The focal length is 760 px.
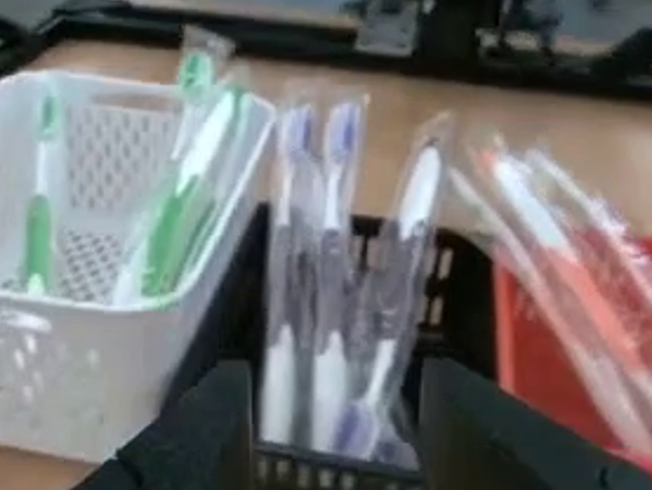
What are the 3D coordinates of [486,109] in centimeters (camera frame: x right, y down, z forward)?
(12.9, -11.1, 63.9)

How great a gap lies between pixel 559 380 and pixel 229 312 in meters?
0.134

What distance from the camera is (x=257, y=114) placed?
376 mm

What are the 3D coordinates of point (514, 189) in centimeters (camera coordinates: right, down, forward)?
(8.3, -2.5, 34.7)

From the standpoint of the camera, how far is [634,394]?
0.301m

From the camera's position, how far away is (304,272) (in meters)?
0.317

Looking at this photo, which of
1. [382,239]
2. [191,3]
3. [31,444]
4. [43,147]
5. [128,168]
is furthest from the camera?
[191,3]

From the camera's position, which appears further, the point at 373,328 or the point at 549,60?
the point at 549,60

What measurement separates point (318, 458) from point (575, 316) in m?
0.136

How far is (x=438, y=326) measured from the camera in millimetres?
366

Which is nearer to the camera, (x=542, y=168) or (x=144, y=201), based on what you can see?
(x=542, y=168)

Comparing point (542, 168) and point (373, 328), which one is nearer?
point (373, 328)

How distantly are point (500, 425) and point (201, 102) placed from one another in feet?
1.038

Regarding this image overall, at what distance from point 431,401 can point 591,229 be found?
270 millimetres

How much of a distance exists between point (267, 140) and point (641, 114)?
425mm

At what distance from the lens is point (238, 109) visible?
0.367m

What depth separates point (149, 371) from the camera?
24.9cm

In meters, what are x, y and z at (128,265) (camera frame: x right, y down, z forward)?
(-0.086, 0.009, 0.326)

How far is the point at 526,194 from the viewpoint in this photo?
346 millimetres

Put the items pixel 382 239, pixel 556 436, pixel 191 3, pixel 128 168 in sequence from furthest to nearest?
1. pixel 191 3
2. pixel 128 168
3. pixel 382 239
4. pixel 556 436

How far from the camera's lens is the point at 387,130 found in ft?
1.914

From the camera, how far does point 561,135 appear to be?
1.975ft

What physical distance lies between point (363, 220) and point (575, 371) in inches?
4.43
